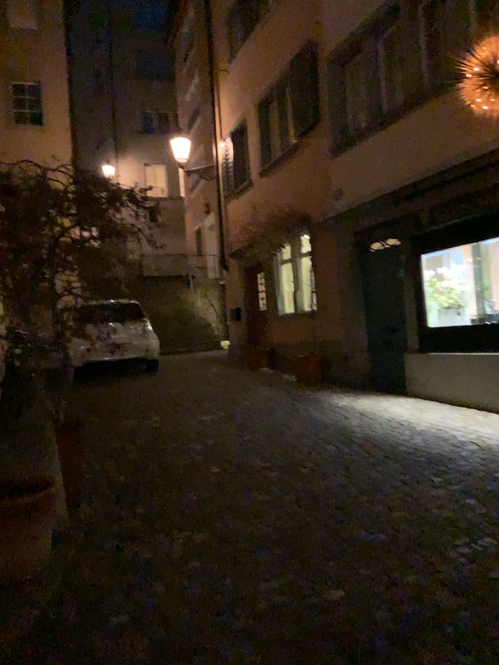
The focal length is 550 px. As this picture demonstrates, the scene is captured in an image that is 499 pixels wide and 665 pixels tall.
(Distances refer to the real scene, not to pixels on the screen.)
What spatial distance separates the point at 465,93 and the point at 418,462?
120 inches

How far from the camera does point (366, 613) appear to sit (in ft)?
7.74

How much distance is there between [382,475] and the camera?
4098 mm

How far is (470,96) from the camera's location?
4555 mm

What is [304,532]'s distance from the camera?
10.5 ft

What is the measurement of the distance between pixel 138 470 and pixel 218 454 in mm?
724

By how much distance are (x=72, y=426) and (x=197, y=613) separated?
69.9 inches

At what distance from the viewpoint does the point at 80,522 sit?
3545mm

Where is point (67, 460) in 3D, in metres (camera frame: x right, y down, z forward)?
(-1.22, 0.91, 3.73)

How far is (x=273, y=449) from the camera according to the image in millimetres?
4980

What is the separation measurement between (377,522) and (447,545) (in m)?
0.49

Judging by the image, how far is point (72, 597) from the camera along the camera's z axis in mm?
2629

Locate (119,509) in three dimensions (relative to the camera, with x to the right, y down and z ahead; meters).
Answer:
(-0.89, 1.27, 3.82)

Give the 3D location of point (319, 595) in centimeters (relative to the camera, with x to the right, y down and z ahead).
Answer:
(32, 122, 251)

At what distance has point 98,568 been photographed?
292cm

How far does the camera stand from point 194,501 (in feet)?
12.7
